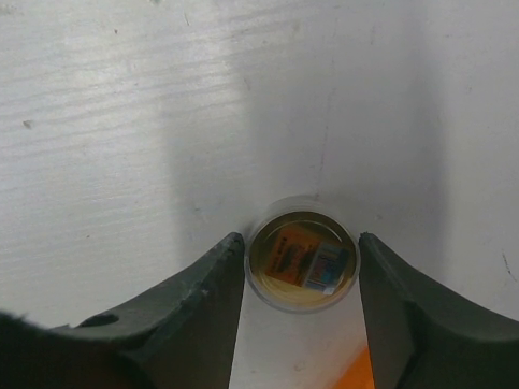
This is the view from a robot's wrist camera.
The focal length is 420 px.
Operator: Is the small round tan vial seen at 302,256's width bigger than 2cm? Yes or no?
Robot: Yes
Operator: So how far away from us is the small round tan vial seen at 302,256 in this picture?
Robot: Around 13.8cm
